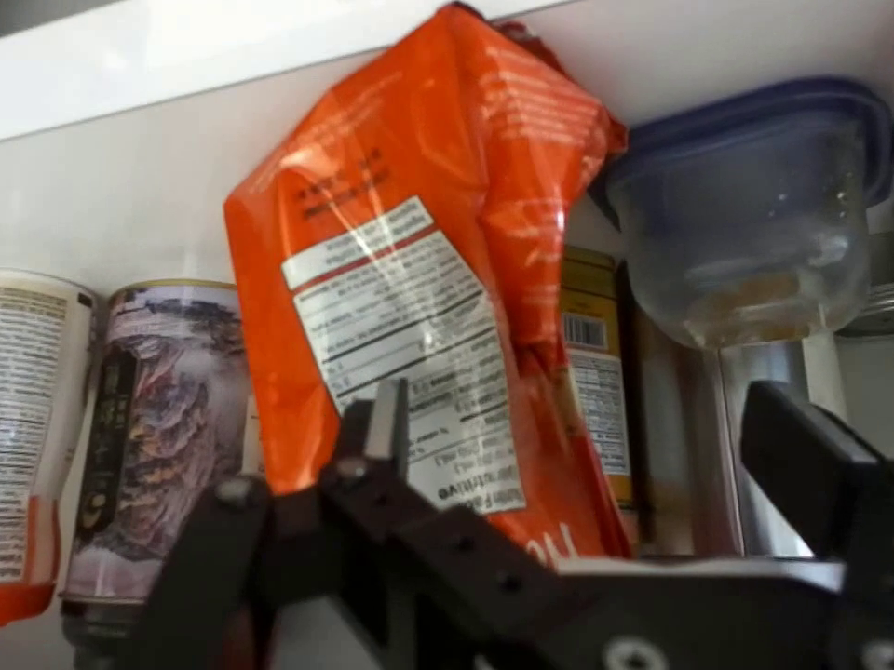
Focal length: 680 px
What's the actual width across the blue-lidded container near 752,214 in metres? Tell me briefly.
About 0.08 m.
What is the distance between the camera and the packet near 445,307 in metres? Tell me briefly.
0.16 m or so.
